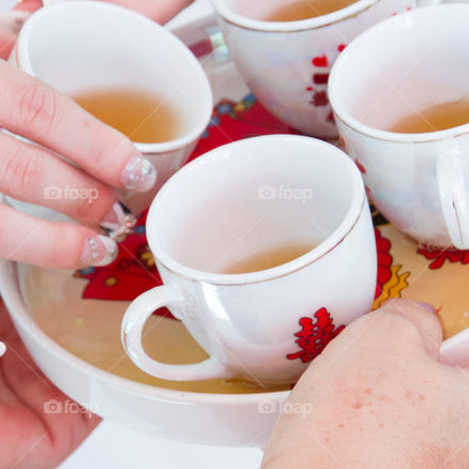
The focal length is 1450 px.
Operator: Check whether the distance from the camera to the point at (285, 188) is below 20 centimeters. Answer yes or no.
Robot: No
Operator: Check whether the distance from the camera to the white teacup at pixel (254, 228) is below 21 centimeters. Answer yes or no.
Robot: No
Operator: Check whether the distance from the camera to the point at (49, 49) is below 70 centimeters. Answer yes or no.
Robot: Yes
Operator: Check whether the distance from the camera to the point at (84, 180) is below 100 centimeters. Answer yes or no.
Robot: Yes
